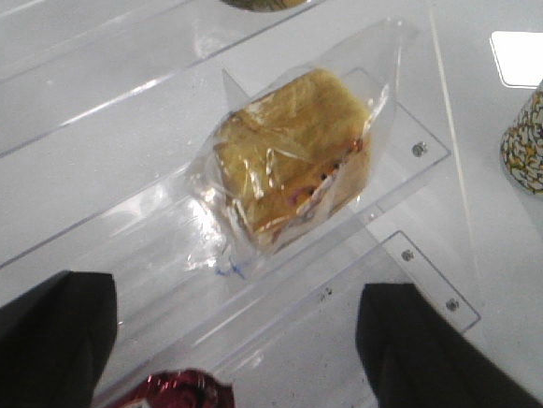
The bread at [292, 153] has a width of 78 mm.
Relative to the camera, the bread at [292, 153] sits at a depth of 202 mm.
